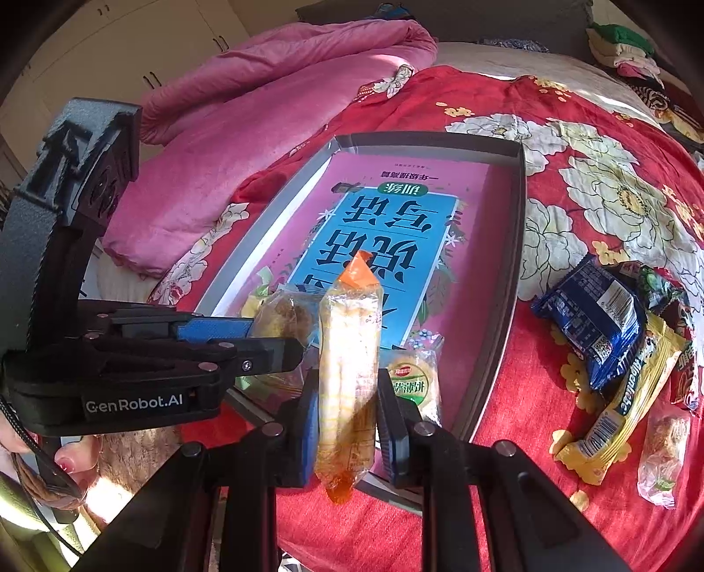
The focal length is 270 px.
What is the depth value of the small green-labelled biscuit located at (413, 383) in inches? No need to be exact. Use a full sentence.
The small green-labelled biscuit located at (413, 383) appears at a camera distance of 5 in.
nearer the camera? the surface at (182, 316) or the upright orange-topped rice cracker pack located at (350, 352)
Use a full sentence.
In the depth comparison of the surface at (182, 316) and the upright orange-topped rice cracker pack located at (350, 352), the closer one is the upright orange-topped rice cracker pack located at (350, 352).
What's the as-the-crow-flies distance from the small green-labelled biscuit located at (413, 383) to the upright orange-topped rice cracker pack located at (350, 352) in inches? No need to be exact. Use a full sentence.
Between the small green-labelled biscuit located at (413, 383) and the upright orange-topped rice cracker pack located at (350, 352), the distance is 2 in.
